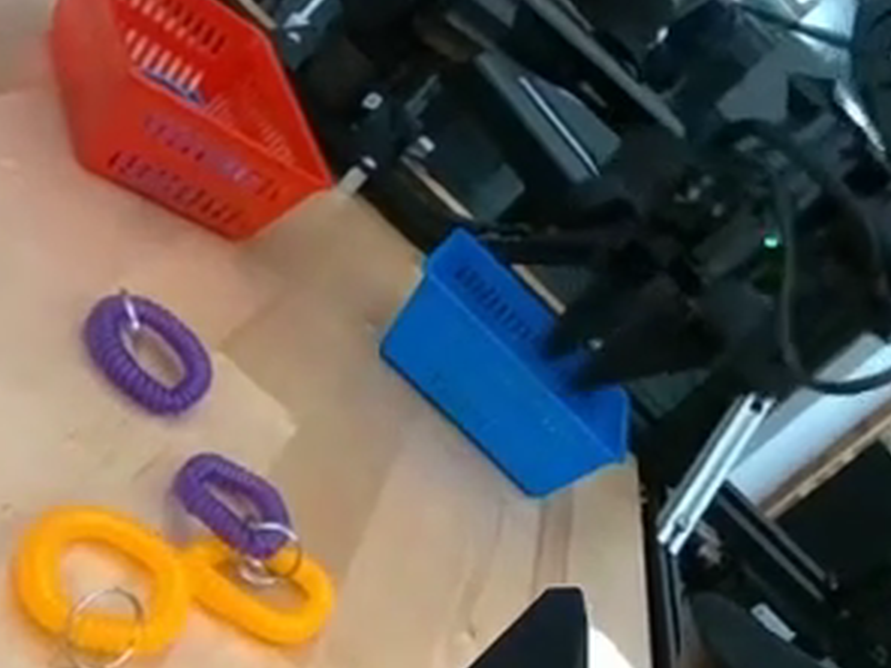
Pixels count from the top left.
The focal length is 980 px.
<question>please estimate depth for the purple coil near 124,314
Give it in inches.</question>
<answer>15.8 inches</answer>
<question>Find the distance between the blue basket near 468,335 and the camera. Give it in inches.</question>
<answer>23.5 inches</answer>
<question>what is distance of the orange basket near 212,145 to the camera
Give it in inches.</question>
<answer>19.3 inches</answer>
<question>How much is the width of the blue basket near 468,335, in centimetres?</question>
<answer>8.4 centimetres</answer>
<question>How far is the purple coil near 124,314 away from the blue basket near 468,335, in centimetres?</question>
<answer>23.6 centimetres</answer>
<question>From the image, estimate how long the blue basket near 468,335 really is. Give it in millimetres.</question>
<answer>161 millimetres</answer>
